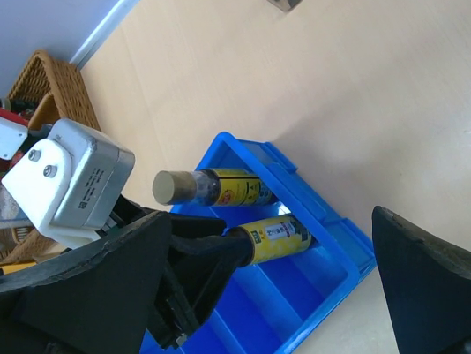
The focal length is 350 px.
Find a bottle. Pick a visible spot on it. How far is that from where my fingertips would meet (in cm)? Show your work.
Where the fingertips would meet: pixel (269, 217), depth ≈ 14.9 cm
Bottle: pixel (206, 187), depth ≈ 31.4 cm
Ahead = object depth − fingertip depth = 31.4 − 14.9 = 16.5 cm
Right of the fingertips ≈ -6.2 cm
Down from the fingertips ≈ -0.6 cm
Total distance = √(ahead² + right² + down²) = √(16.5² + (-6.2)² + (-0.6)²) = 17.6 cm
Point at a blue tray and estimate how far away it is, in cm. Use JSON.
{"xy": [273, 303], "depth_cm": 41.2}
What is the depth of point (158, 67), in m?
0.533
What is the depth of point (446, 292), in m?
0.079
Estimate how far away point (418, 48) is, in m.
0.331
